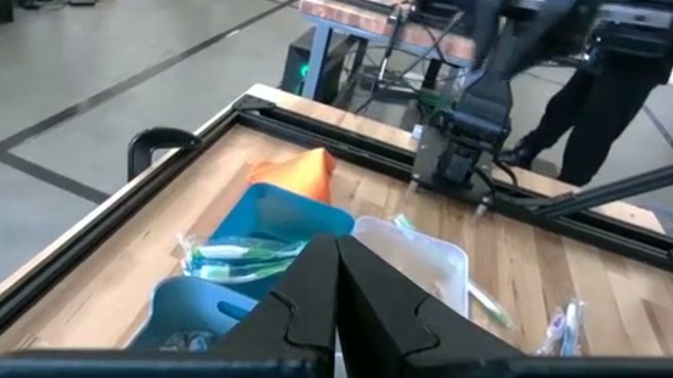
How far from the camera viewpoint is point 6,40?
2.722m

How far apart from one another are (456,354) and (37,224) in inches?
74.53

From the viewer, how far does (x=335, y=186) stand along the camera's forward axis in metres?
0.694

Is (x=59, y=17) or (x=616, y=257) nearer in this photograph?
(x=616, y=257)

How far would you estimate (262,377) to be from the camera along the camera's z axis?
0.034 meters

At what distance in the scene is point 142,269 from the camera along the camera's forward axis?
1.555 ft

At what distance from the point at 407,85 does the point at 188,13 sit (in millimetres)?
2171

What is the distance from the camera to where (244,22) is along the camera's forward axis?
13.318 ft

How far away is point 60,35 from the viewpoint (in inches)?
117.25

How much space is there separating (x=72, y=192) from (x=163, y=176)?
1445mm

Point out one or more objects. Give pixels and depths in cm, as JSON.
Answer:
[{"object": "orange cloth", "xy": [302, 178], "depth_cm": 58.6}]

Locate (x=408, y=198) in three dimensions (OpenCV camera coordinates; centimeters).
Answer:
(10.6, 1.4, 71.5)

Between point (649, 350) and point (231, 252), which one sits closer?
point (231, 252)

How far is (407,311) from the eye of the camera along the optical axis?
7.0 cm

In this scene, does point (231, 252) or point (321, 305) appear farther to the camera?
point (231, 252)

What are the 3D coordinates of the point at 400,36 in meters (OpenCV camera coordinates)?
(0.222, -0.546, 1.679)

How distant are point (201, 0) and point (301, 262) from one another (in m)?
4.786

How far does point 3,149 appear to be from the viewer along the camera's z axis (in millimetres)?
1879
